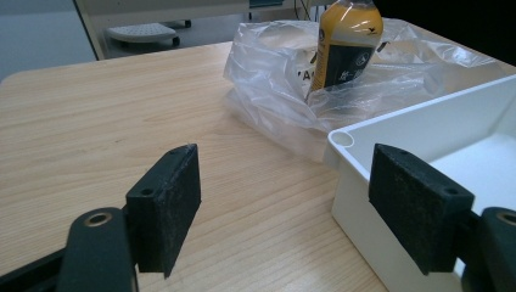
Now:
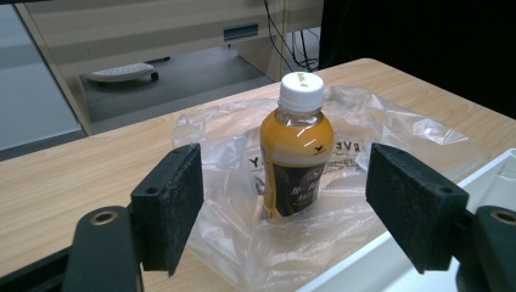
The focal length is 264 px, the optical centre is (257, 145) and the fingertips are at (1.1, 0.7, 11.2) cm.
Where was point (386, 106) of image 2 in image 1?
[419, 36]
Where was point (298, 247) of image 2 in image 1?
[349, 102]
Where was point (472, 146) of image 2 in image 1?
[498, 70]
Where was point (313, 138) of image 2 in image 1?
[368, 19]
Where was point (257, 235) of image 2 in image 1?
[313, 98]
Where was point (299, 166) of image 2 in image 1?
[353, 44]
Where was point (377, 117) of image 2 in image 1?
[408, 49]
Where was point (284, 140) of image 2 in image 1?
[343, 20]
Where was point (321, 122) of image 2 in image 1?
[376, 9]
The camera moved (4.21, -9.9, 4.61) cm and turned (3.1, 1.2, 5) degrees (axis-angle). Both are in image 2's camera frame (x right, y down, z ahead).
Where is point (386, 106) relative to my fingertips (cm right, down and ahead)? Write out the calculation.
Match in image 1: (419, 36)
Lens distortion: small
Without the rotation = (419, 36) rotated by (-3.1, -1.2, -5) degrees = (399, 41)
Disparity in y = 41 − 106 = -65 px
Pixels from centre = 41 − 145 = -104 px
Depth = (focal length × move down − pixels from centre × move ahead) / disparity = (264 × (-9.9) − (-104) × 4.61) / (-65) = (-2613.6 − (-479.44)) / (-65) = -2134.16 / (-65) = 32.8 cm
Right of the camera ≈ 16.2 cm
Down from the camera ≈ -4.9 cm
Offset = (right, down, depth) − fingertips = (16.2, -4.9, 32.8) − (1.1, 0.7, 11.2) = (15.1, -5.6, 21.6) cm
Is that point where the fingertips would close? no
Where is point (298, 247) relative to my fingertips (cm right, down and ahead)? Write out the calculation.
Match in image 1: (349, 102)
Lens distortion: small
Without the rotation = (349, 102) rotated by (-3.1, -1.2, -5) degrees = (339, 109)
Disparity in y = 109 − 247 = -138 px
Pixels from centre = 109 − 145 = -36 px
Depth = (focal length × move down − pixels from centre × move ahead) / disparity = (264 × (-9.9) − (-36) × 4.61) / (-138) = (-2613.6 − (-165.96)) / (-138) = -2447.64 / (-138) = 17.7 cm
Right of the camera = (x − centre x) × depth / focal length = (298 − 257) × 17.7 / 264 = 2.7 cm
Down from the camera = (y − centre y) × depth / focal length = (247 − 145) × 17.7 / 264 = 6.8 cm
Offset = (right, down, depth) − fingertips = (2.7, 6.8, 17.7) − (1.1, 0.7, 11.2) = (1.6, 6.1, 6.5) cm
Is that point where the fingertips would close? no
